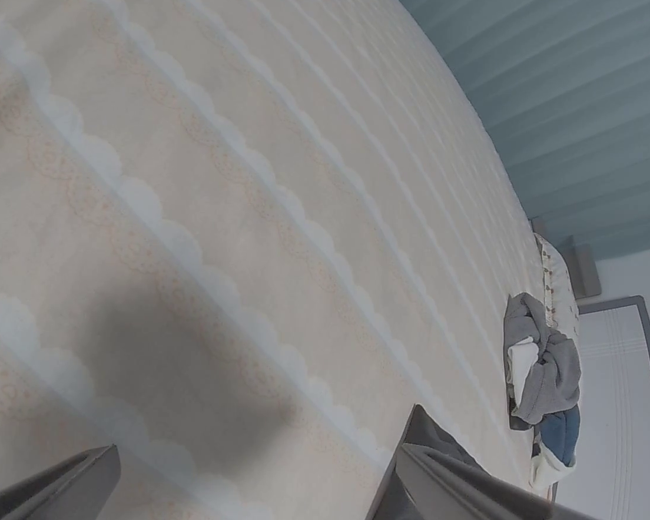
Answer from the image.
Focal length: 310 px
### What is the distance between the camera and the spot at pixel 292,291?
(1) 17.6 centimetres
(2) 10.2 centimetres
(1) 17.6 centimetres

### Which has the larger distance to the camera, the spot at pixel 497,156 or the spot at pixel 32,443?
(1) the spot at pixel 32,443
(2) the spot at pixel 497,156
(2) the spot at pixel 497,156

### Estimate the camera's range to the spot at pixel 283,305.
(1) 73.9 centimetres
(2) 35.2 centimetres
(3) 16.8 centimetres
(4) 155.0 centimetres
(3) 16.8 centimetres

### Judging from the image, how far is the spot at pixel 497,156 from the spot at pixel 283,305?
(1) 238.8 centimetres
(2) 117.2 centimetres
(2) 117.2 centimetres

